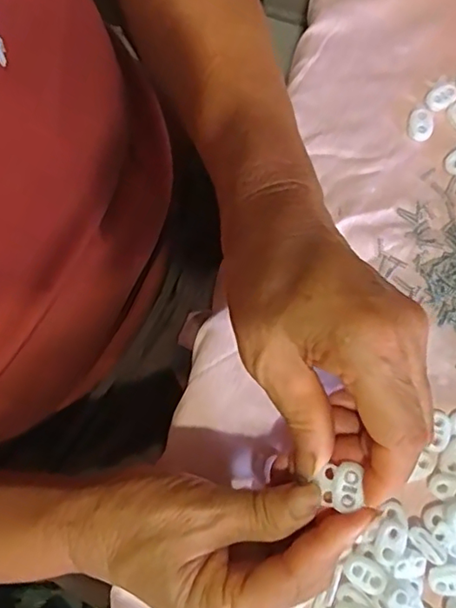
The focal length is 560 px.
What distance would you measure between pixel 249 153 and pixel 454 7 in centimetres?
24.2

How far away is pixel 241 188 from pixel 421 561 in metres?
0.211

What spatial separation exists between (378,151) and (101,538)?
28.0 centimetres

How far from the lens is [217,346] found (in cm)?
32.9

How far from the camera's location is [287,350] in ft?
0.772

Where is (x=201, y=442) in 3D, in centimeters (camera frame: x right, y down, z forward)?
(-1.5, 7.9, 31.4)

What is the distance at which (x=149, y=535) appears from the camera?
24.2cm

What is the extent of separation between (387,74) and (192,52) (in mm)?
163

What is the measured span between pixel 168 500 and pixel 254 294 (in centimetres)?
10.0

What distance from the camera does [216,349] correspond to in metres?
0.328

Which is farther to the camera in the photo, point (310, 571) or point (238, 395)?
point (238, 395)

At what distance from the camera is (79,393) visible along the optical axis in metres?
0.377

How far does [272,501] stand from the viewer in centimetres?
24.9

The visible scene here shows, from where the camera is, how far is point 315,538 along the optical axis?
0.776 feet

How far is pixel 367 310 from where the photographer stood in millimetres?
213

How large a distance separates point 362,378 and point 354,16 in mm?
287

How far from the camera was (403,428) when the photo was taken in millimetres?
213

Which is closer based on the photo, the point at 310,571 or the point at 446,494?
the point at 310,571

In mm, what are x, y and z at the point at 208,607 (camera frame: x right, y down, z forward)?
(-8, 128, 232)

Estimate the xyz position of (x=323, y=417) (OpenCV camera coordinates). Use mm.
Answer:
(42, 50, 242)
